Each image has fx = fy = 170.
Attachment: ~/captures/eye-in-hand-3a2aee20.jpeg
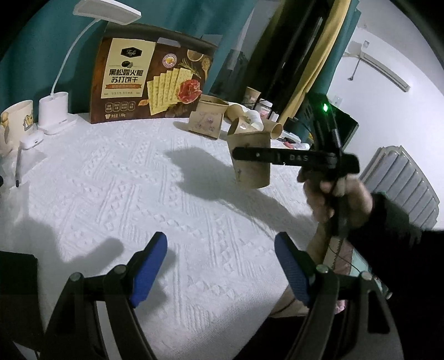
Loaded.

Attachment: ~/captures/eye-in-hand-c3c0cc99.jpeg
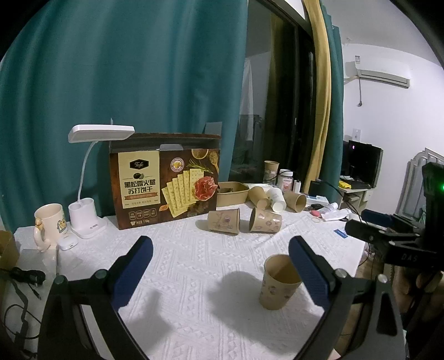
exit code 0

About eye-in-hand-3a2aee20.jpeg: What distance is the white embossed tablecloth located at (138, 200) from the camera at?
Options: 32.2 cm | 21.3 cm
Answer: 21.3 cm
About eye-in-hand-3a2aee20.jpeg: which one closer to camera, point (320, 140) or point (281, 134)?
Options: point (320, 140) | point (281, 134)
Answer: point (320, 140)
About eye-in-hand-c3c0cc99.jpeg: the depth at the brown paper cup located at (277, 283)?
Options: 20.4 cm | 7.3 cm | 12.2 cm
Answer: 20.4 cm
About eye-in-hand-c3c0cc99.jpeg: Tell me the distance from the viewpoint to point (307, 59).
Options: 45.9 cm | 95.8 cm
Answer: 95.8 cm
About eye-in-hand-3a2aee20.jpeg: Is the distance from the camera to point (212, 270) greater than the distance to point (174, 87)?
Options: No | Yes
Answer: No
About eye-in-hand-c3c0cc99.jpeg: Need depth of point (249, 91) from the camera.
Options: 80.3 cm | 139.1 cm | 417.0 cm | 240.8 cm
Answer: 139.1 cm
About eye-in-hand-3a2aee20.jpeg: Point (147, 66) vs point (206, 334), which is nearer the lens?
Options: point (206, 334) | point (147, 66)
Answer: point (206, 334)
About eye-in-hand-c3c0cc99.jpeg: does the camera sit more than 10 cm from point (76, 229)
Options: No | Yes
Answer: Yes
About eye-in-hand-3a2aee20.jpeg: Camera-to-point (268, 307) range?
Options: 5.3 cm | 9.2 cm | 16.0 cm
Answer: 16.0 cm
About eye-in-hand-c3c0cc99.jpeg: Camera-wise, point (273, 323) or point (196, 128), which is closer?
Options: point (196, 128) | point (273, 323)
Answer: point (273, 323)
